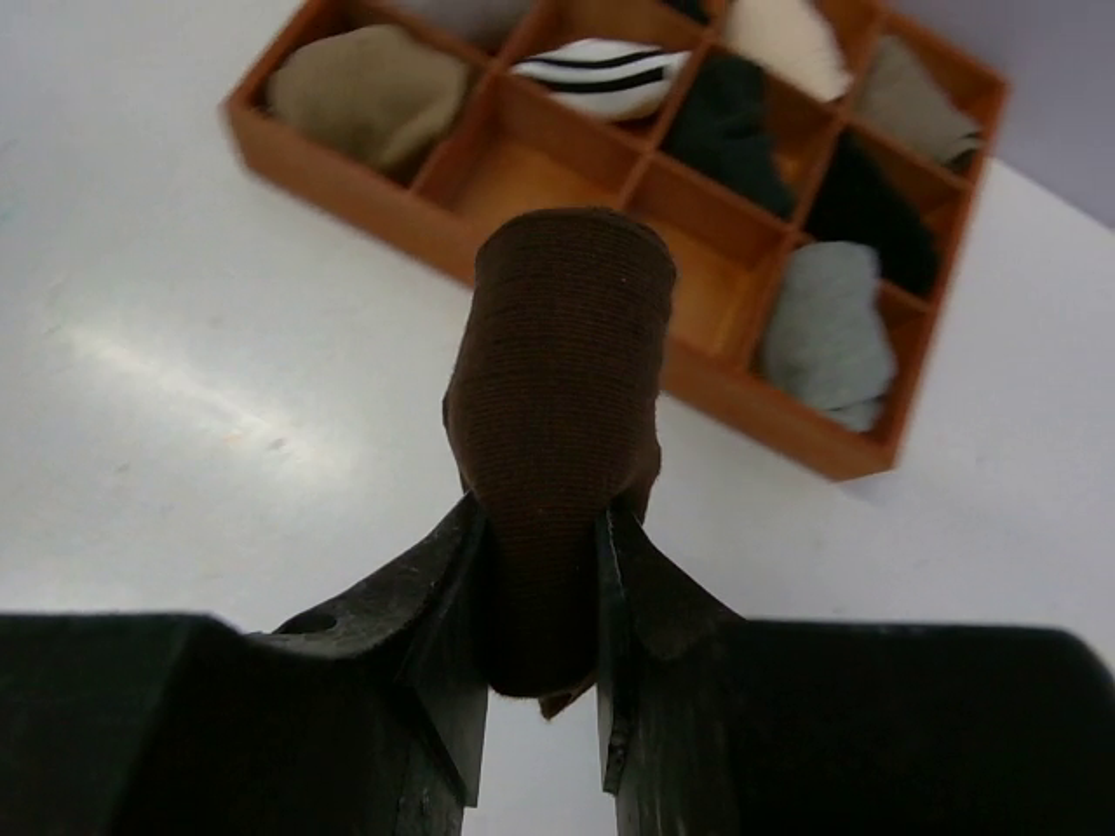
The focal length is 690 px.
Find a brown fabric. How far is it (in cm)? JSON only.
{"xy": [551, 396], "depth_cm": 12.2}
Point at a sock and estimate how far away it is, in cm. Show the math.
Position in the image: (858, 208)
Opposite edges: (824, 181), (934, 245)
Apparent span = √((934 − 824)² + (245 − 181)²) = 127 px
Real span ≈ 6.5 cm
Depth = focal length × real span / apparent span = 690 × 6.5 / 127 = 35.3 cm
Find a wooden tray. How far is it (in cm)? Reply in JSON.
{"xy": [516, 155], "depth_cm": 36.6}
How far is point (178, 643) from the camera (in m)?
0.03
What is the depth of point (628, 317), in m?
0.13
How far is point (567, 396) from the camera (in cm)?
12.2
